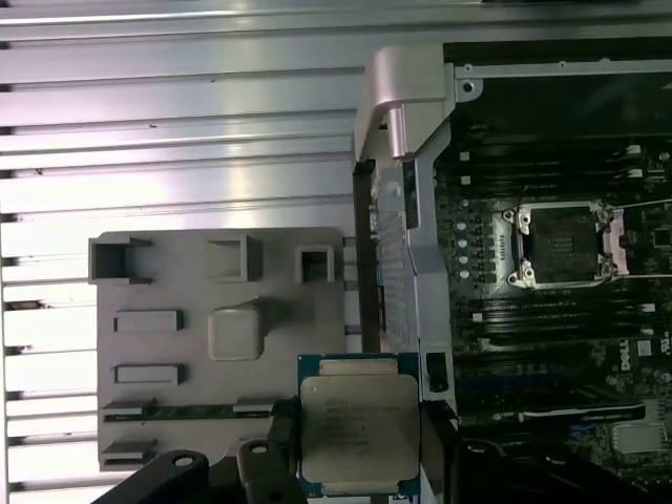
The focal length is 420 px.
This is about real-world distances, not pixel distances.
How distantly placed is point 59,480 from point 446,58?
45.2 centimetres

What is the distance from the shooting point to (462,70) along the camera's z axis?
8.45 inches

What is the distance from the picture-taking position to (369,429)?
14.5 centimetres

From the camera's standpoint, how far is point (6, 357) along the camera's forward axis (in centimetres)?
36.4

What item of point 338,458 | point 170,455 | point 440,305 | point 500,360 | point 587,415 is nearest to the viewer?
point 170,455

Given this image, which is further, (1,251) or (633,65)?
(1,251)

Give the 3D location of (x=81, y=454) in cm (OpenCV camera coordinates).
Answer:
(-22.6, 17.5, 36.5)

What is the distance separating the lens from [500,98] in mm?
252

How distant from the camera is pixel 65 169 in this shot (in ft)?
1.224

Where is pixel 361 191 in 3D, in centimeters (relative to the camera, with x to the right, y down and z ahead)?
(2.2, -5.7, 36.1)

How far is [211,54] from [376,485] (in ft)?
1.242

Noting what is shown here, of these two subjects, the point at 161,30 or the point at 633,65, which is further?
the point at 161,30

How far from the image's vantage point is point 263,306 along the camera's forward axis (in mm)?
318

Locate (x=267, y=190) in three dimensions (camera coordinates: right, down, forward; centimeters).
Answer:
(-6.2, -6.0, 37.6)

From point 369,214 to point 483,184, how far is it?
105mm

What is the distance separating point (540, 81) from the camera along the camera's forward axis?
224 mm

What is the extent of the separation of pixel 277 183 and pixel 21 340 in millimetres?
268

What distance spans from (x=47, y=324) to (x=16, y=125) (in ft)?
0.603

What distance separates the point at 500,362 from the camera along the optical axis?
358 mm

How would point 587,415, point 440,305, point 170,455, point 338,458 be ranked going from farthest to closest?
point 587,415 → point 440,305 → point 338,458 → point 170,455

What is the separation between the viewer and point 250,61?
0.381m

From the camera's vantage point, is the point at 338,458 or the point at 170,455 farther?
the point at 338,458

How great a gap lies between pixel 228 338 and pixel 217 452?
18.7cm
